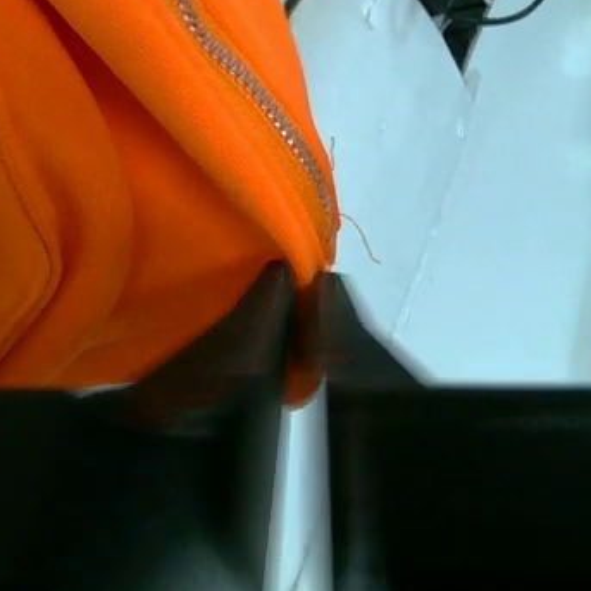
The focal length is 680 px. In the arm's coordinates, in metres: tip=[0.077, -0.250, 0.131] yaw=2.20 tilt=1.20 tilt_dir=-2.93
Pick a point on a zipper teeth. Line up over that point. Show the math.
Zipper teeth: pixel (302, 147)
Going straight down, the gripper lands at: (55, 283)
Offset right in the image ~ -0.007 m (measured parallel to the ground, though from here the point appears right of the landing spot)
Offset up in the image ~ 0.027 m
Image right, in the arm's axes = (cos(yaw), sin(yaw)) = (cos(2.20), sin(2.20)) = (-0.589, 0.808)
Image up, in the arm's axes = (-sin(yaw), cos(yaw)) = (-0.808, -0.589)
Move = offset right * image right + offset up * image up = -0.007 * (-0.589, 0.808) + 0.027 * (-0.808, -0.589) = (-0.018, -0.022) m
Target = tip + move = (0.077, -0.250) + (-0.018, -0.022) = (0.059, -0.272) m
Distance to move = sqrt((-0.018)**2 + (-0.022)**2) = 0.028 m
Lined up to begin with (within 0.02 m)? 0.028 >= 0.02, so no
